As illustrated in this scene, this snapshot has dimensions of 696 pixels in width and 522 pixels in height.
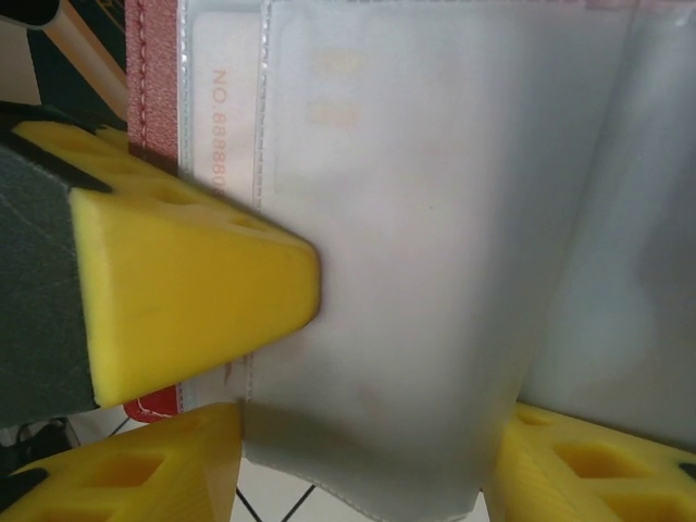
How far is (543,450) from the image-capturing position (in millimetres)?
67

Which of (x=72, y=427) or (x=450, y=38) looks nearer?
(x=450, y=38)

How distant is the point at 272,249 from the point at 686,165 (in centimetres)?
6.2

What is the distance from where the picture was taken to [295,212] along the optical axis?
0.08 meters

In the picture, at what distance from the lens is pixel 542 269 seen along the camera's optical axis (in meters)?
0.07

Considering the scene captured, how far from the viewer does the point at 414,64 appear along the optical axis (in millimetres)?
64

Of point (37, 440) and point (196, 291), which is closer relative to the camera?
point (196, 291)

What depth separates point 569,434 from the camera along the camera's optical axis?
0.07 m

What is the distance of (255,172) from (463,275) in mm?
40

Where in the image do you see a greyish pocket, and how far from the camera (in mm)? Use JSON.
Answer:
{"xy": [435, 273], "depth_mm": 70}

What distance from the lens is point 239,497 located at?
37.8 centimetres

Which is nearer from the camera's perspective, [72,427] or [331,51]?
[331,51]

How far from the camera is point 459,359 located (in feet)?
0.24

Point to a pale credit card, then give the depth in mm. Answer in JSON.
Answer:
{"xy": [359, 152], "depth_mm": 70}

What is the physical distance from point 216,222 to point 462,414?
0.05 m

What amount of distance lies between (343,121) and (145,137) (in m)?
0.04

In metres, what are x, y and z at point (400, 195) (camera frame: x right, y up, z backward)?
(0.009, 0.011, -0.069)

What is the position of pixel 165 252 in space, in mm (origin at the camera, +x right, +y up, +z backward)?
(-27, 2, -64)

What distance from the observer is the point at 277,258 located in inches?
2.83
